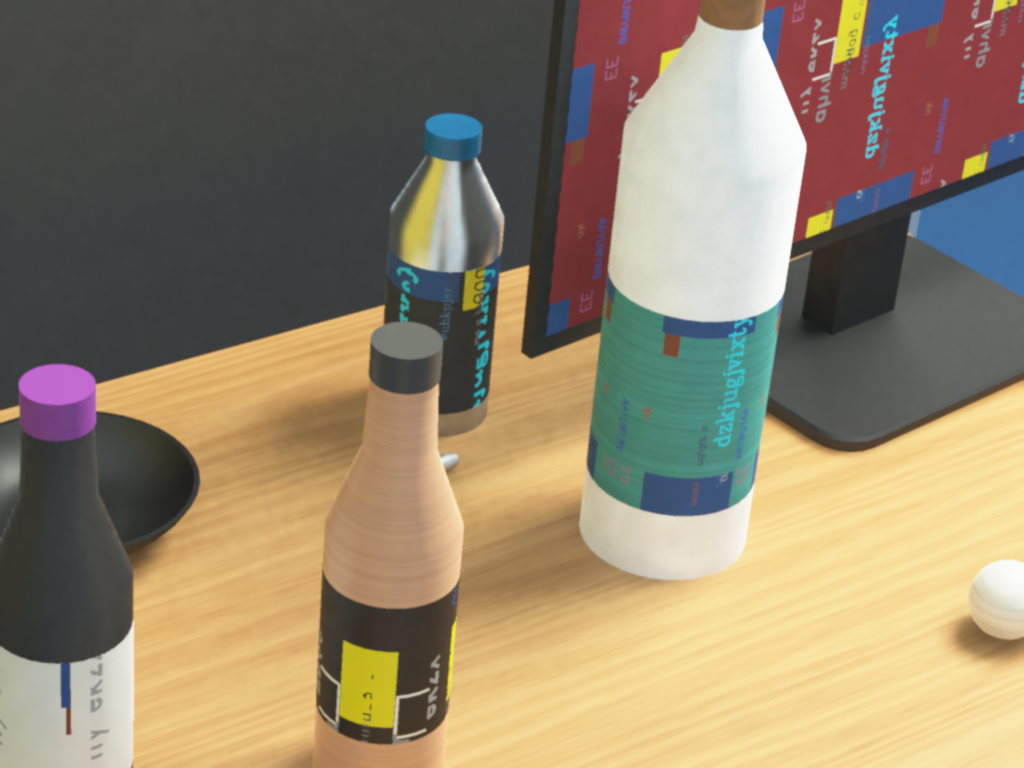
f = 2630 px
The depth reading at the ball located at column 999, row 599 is 4 ft.
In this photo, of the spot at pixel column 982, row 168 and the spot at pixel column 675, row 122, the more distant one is the spot at pixel column 982, row 168.
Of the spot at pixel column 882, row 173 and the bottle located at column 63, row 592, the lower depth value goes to the bottle located at column 63, row 592.
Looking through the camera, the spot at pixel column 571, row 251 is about 4 ft away.
